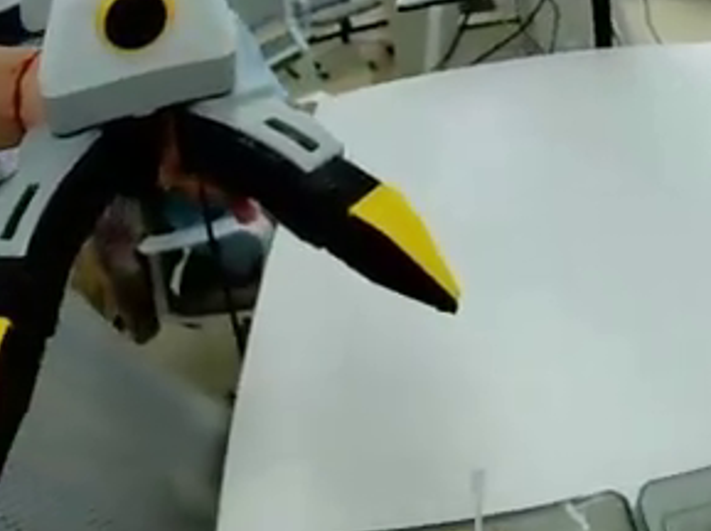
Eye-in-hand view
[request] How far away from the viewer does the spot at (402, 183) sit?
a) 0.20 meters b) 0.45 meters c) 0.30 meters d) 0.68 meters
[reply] b
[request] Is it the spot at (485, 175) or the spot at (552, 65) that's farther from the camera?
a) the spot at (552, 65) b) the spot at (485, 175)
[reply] a
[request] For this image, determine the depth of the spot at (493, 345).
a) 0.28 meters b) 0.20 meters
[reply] a
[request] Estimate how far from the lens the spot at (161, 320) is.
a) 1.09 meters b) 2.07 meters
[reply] a
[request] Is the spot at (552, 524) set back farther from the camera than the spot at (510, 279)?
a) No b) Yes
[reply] a
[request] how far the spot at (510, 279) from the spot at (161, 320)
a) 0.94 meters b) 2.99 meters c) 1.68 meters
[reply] a
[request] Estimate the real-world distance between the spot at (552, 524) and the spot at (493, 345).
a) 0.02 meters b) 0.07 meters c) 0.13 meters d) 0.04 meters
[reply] c
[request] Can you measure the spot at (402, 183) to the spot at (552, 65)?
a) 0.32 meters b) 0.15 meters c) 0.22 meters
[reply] a
